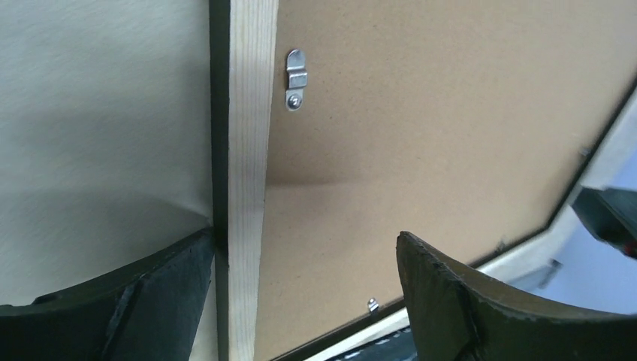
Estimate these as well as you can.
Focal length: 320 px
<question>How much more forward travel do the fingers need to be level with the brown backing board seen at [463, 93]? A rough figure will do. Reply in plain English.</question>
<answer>To be level with the brown backing board seen at [463, 93], the gripper must still advance 0.09 m.</answer>
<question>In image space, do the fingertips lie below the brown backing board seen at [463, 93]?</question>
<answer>Yes.</answer>
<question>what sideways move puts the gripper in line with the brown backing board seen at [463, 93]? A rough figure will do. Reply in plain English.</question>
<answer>The TCP must translate sideways to align with the brown backing board seen at [463, 93], by 0.09 m right.</answer>
